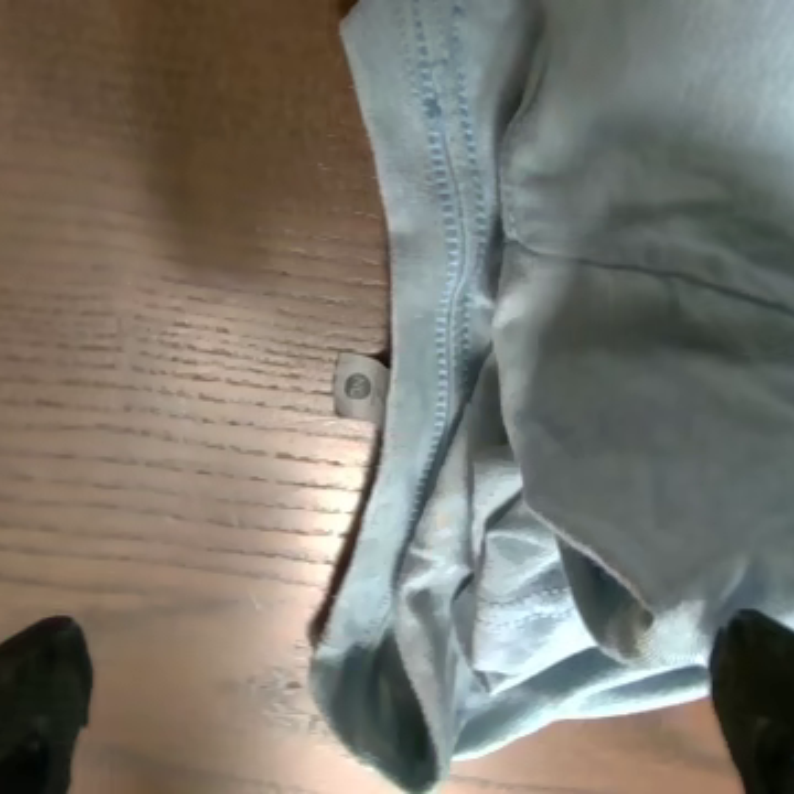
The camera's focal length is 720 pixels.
Work out how far the garment at pixel (742, 201) is from the small pale tag at pixel (360, 373).
(a) 0.09 m
(b) 0.06 m
a
